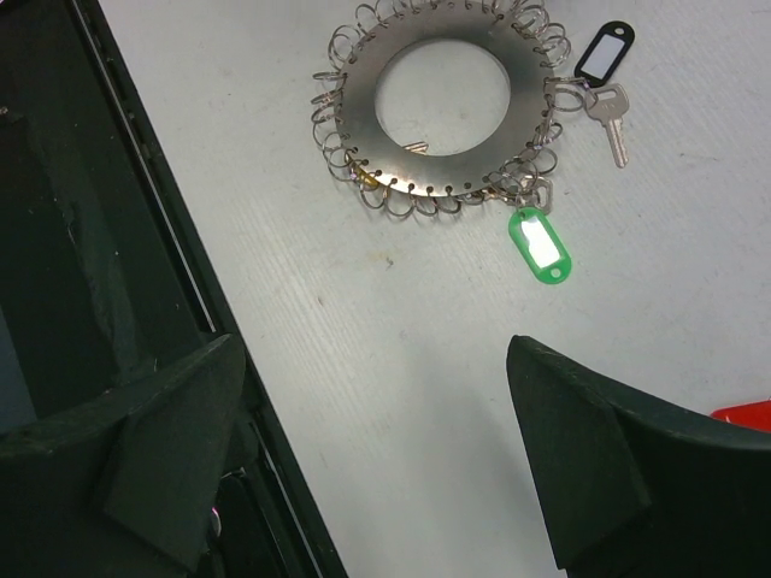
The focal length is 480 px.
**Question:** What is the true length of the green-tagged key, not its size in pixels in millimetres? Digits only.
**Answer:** 49

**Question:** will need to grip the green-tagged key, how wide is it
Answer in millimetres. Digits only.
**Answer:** 22

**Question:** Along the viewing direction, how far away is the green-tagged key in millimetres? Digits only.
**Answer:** 282

